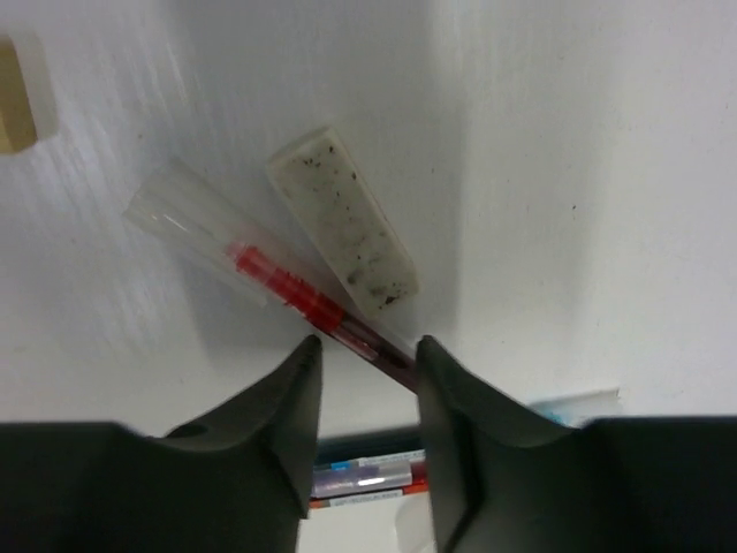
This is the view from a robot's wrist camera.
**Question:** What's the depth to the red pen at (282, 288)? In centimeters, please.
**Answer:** 13.2

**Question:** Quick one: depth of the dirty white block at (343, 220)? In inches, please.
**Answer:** 4.8

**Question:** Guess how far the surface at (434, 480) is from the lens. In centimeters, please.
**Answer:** 10.2

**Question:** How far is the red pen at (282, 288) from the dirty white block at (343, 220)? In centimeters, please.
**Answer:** 2.8

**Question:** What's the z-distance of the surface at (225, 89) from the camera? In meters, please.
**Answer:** 0.109

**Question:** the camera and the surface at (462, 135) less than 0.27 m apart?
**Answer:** yes

